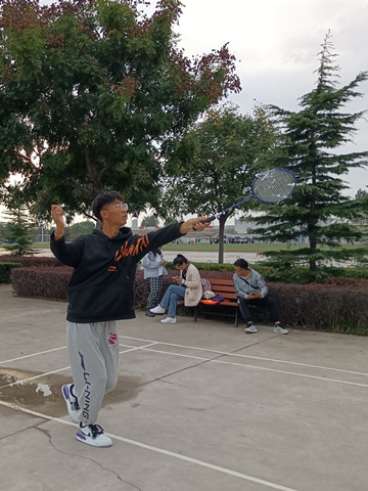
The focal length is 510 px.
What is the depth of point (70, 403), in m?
3.69
